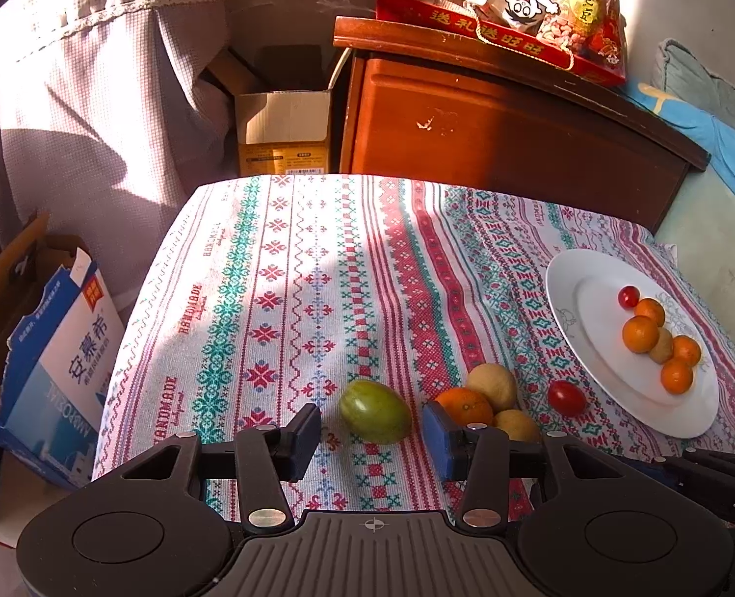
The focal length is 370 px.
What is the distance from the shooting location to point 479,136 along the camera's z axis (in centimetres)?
33.4

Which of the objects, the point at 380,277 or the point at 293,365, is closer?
the point at 293,365

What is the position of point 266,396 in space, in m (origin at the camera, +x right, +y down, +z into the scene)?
(-0.053, 0.050, 0.181)

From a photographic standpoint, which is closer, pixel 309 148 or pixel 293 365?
pixel 293 365

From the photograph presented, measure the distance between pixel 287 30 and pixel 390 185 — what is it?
51.4 centimetres

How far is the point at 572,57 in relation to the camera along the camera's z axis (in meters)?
0.385

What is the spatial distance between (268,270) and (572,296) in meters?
0.238

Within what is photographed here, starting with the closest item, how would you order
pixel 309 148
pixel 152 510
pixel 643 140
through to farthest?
1. pixel 152 510
2. pixel 643 140
3. pixel 309 148

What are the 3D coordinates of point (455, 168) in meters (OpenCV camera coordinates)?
(0.091, -0.136, 0.359)

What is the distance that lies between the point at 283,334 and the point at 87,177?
1.176 ft

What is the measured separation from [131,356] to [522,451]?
8.08 inches

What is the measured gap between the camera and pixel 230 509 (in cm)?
13.2

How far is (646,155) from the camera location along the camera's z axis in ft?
1.080

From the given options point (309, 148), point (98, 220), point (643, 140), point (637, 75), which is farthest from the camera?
point (637, 75)

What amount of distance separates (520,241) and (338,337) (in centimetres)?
20.6

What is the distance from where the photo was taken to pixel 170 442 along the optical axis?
81 millimetres

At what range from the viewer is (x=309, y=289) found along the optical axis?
24.3cm

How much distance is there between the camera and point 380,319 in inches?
8.82

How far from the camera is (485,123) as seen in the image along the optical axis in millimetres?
324

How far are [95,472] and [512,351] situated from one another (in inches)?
10.05

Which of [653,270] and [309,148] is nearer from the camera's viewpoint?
[653,270]

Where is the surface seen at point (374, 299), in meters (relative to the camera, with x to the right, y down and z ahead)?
(0.005, 0.001, 0.241)

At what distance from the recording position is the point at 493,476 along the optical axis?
0.232 feet
